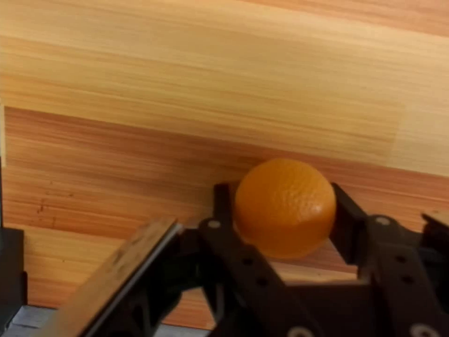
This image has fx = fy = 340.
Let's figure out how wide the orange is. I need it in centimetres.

4.2 cm

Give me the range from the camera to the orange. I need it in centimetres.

13.8 cm

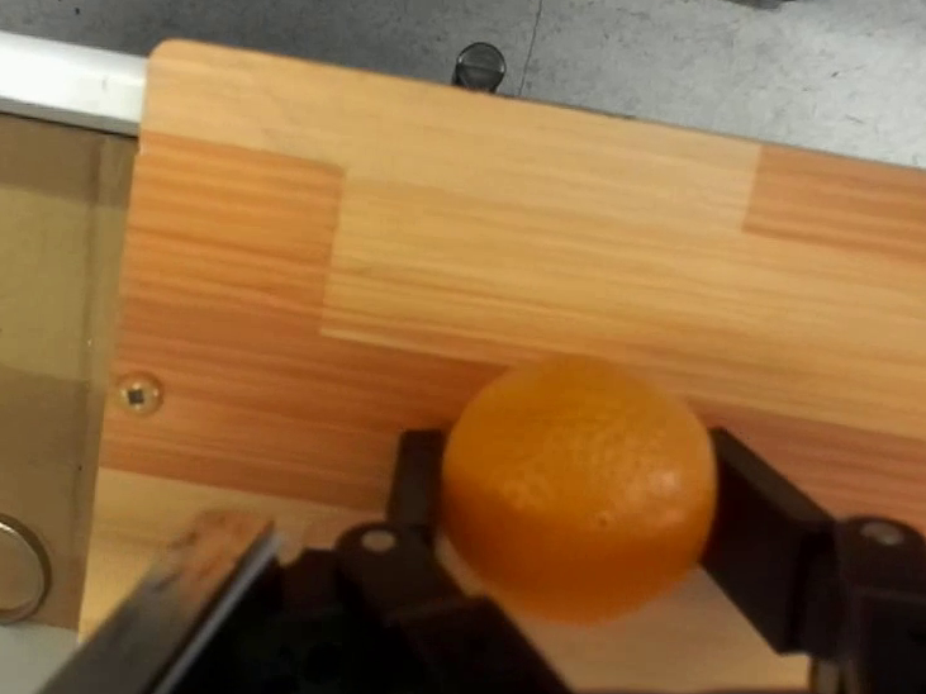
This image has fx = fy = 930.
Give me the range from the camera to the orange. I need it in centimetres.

13.8 cm

